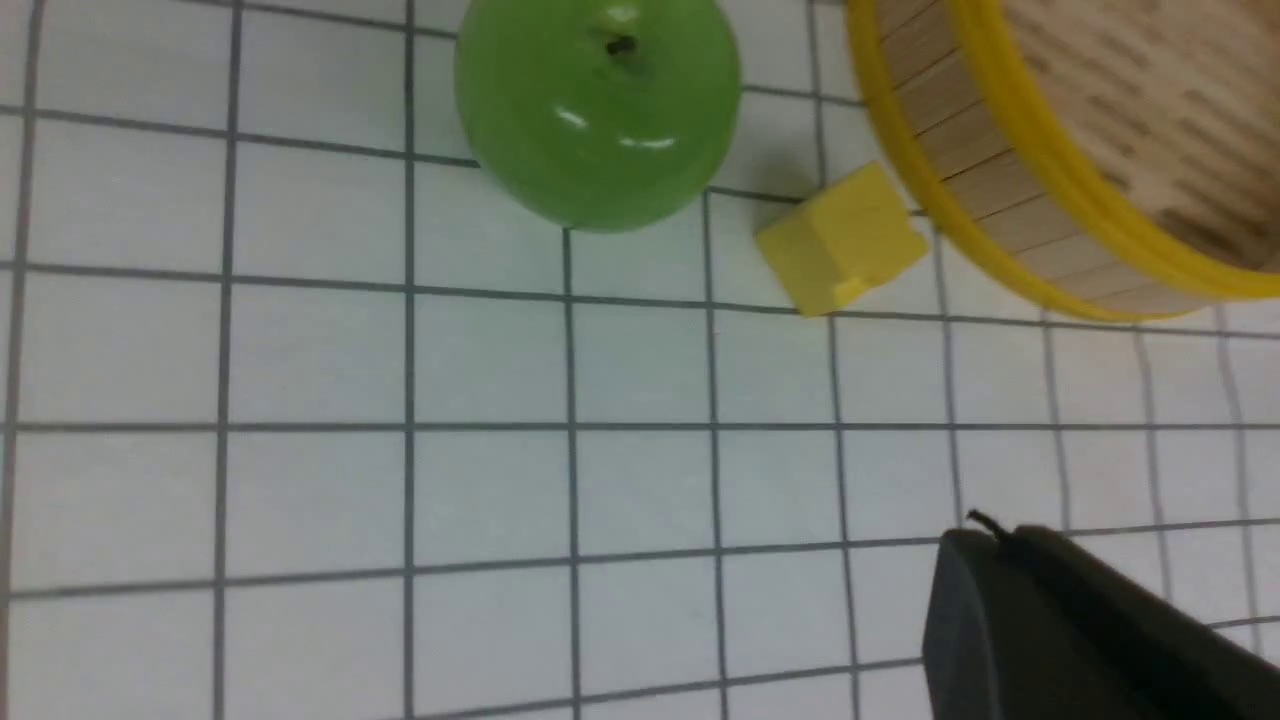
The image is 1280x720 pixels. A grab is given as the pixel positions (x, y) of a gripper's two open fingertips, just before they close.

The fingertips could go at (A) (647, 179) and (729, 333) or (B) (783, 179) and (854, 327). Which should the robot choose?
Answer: B

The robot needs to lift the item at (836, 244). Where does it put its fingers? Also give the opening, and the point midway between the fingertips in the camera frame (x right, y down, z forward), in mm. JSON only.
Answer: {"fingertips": [[762, 152], [883, 345]], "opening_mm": 79, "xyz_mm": [61, -42, 310]}

